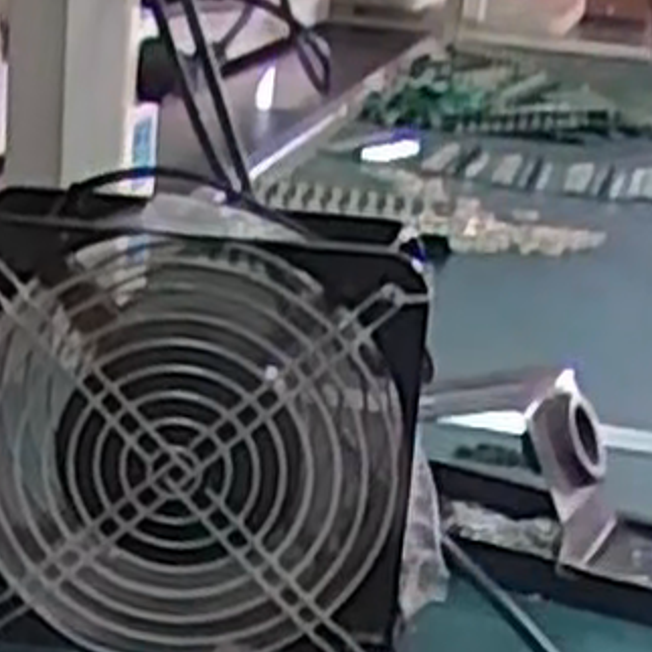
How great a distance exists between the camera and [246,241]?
1.576 feet

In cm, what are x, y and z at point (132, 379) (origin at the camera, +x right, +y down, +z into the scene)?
(-6.0, 1.7, 48.7)

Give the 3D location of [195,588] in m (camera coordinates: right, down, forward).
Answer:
(-0.042, 0.085, 0.506)

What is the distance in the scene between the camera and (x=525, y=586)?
598mm

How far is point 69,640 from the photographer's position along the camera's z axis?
51.6 cm

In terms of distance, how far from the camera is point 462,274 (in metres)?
1.156

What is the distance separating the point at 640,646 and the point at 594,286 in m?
0.653

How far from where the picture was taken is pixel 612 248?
1.264 meters

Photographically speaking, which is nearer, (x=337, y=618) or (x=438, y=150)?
(x=337, y=618)

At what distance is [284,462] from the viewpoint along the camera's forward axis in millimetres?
497

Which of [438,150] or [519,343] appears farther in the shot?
[438,150]

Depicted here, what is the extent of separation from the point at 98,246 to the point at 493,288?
70.7 centimetres

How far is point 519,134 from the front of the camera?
172.8 centimetres

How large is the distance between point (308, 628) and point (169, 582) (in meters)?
0.048

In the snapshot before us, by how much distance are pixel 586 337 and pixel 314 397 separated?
71.0 centimetres

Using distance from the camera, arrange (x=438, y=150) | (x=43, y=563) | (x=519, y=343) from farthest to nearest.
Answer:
1. (x=438, y=150)
2. (x=519, y=343)
3. (x=43, y=563)

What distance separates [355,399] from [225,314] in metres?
0.049

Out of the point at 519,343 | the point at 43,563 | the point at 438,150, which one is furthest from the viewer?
the point at 438,150

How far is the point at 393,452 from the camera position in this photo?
50.2 cm

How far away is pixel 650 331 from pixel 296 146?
1.839 ft

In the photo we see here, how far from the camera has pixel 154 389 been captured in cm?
48.8

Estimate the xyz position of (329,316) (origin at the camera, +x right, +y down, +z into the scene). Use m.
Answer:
(0.001, -0.003, 0.485)
